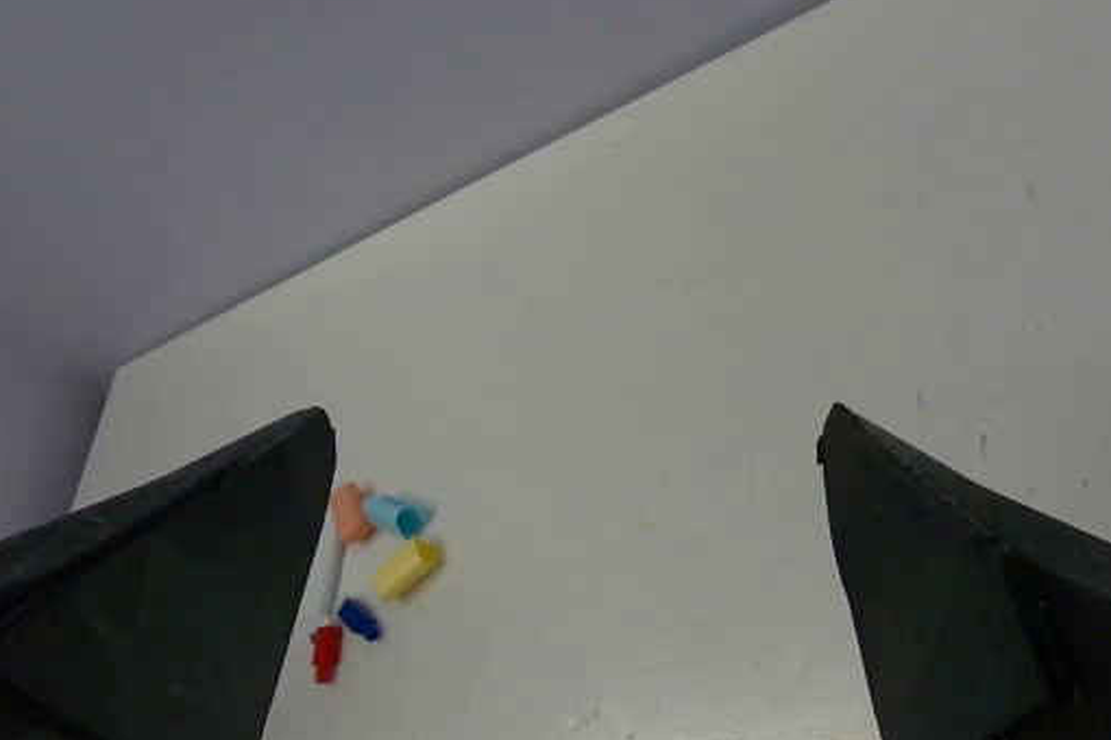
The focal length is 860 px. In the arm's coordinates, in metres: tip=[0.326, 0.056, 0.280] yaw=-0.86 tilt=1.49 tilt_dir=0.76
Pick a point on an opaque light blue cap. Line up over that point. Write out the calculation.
Opaque light blue cap: pixel (391, 514)
Where the gripper would land: (986, 693)
Offset right in the image: about -0.329 m
Offset up in the image: about 0.138 m
Image right, in the arm's axes = (cos(yaw), sin(yaw)) = (cos(-0.86), sin(-0.86)) = (0.652, -0.758)
Image up, in the arm's axes = (-sin(yaw), cos(yaw)) = (0.758, 0.652)
Move = offset right * image right + offset up * image up = -0.329 * (0.652, -0.758) + 0.138 * (0.758, 0.652) = (-0.110, 0.339) m
Goal = tip + move = (0.326, 0.056) + (-0.110, 0.339) = (0.216, 0.395) m
Length of the move = sqrt((-0.110)^2 + 0.339^2) = 0.356 m
Lined up before the move (within 0.02 m)? 0.356 >= 0.02, so no
